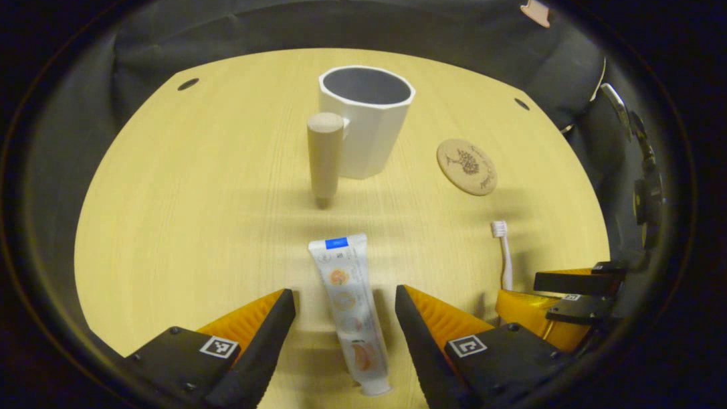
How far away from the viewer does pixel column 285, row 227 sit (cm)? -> roughly 19.0 cm
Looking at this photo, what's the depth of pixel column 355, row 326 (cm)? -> roughly 14.4 cm
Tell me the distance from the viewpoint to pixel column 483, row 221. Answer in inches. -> roughly 9.1 in
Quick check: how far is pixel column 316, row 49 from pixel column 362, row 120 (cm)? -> roughly 47.4 cm
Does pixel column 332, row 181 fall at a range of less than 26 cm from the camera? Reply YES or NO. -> YES
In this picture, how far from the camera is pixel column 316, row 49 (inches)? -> roughly 16.1 in
